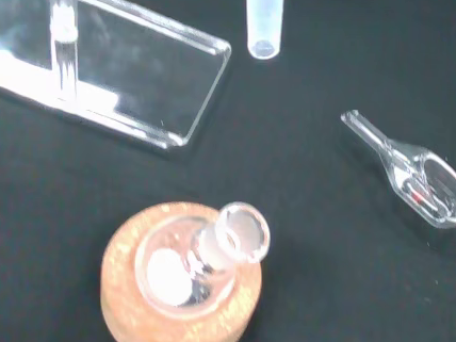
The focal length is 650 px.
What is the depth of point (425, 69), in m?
0.510
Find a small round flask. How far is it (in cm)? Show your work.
Position in the image: (181, 270)
Edge pixels: (101, 286), (260, 286)
Apparent size = 260 - 101 = 159 px
Actual size: about 7.7 cm
Distance = focal length * actual size / apparent size = 650 * 7.7 / 159 = 31.5 cm
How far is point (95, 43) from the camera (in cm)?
43.2
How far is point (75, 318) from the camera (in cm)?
33.0
